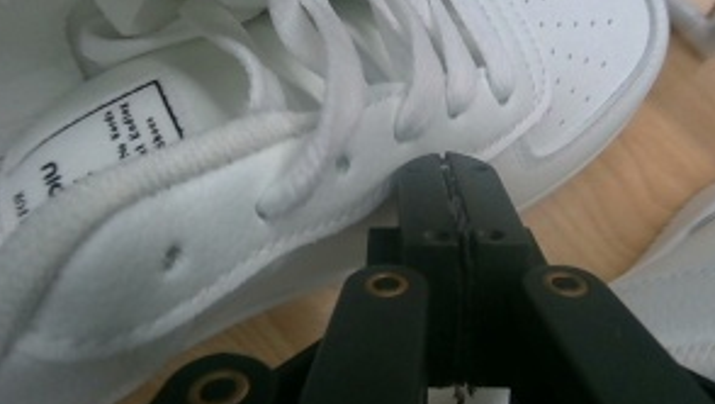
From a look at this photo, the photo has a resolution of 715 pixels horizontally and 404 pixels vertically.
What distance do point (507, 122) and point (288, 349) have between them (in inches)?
3.68

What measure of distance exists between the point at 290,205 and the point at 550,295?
0.038 m

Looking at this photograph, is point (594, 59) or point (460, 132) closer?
point (460, 132)

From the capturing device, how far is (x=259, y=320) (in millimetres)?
163

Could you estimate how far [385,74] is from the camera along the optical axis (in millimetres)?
100

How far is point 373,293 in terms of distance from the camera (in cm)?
6.9

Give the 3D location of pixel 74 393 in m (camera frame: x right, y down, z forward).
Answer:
(-0.038, 0.025, 0.075)

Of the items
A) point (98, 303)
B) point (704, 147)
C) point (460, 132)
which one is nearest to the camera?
point (98, 303)

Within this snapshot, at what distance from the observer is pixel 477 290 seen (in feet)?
0.251

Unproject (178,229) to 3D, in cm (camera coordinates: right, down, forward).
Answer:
(-2.2, 0.3, 6.8)

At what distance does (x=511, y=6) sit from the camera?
0.128 meters

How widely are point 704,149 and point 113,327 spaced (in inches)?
9.08

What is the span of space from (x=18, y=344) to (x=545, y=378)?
0.205ft

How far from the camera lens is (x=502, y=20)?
0.123 metres

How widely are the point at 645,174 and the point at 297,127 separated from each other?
0.176 meters

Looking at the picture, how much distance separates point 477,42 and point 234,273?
0.236 ft

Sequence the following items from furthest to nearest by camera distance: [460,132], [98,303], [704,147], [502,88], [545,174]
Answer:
1. [704,147]
2. [545,174]
3. [502,88]
4. [460,132]
5. [98,303]

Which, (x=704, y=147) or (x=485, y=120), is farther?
(x=704, y=147)

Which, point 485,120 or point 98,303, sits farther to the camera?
point 485,120

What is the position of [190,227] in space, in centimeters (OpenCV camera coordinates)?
(-2.1, 0.3, 6.9)

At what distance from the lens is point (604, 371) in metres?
0.055

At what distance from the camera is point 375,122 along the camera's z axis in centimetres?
9.1

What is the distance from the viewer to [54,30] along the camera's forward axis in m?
0.097
